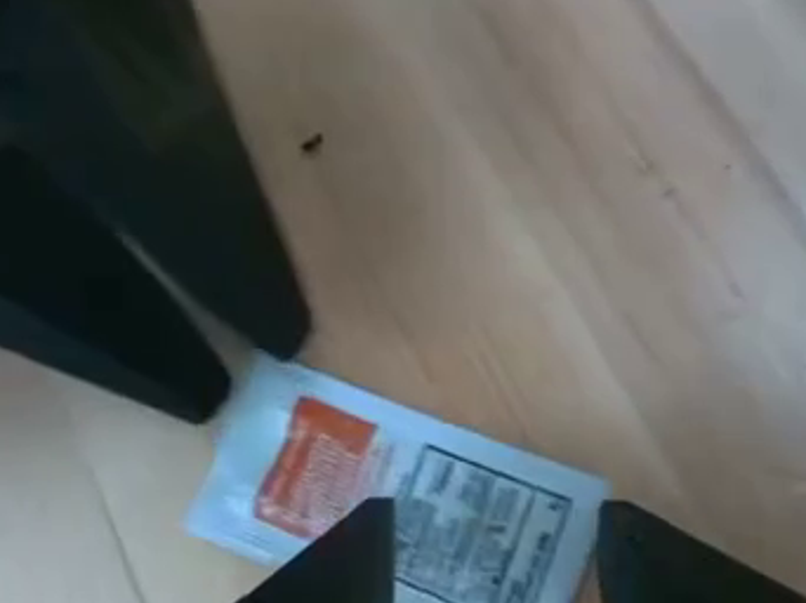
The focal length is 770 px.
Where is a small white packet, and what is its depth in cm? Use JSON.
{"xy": [321, 446], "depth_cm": 12.4}
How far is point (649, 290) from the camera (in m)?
0.111
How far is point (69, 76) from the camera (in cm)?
8.8
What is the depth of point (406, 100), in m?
0.125
